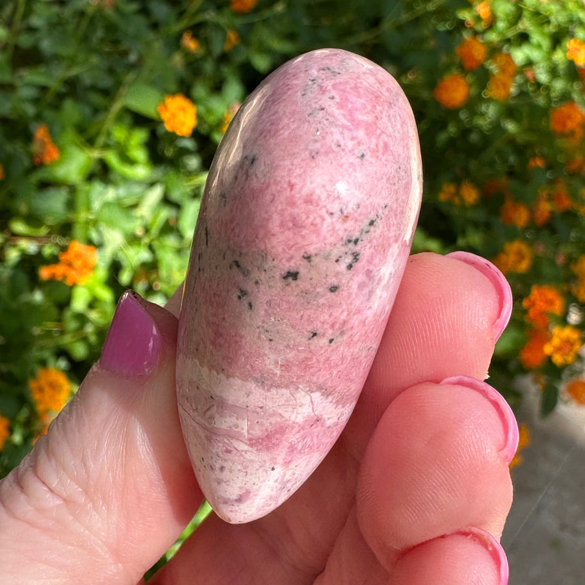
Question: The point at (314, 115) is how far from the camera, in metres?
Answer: 0.291 m

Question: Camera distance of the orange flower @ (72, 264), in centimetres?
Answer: 42.1 cm

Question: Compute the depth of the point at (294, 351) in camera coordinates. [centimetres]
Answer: 30.2 cm

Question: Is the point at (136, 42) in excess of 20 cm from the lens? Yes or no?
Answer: Yes

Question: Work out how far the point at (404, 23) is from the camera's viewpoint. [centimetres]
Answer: 52.5 cm

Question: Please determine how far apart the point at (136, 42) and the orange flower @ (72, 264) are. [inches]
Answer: 4.6 in

